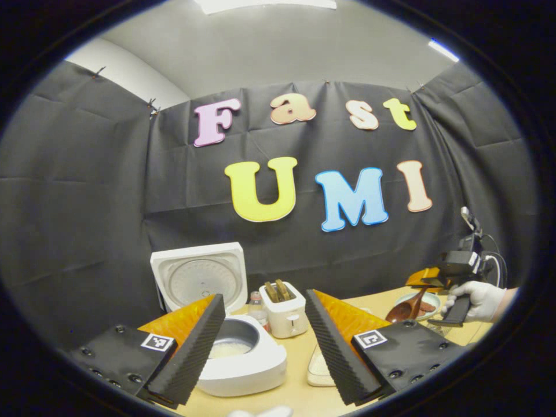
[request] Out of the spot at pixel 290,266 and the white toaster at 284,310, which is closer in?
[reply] The white toaster at 284,310.
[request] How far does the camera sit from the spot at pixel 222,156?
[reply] 0.912 meters.
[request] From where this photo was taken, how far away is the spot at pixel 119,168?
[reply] 0.691 meters.
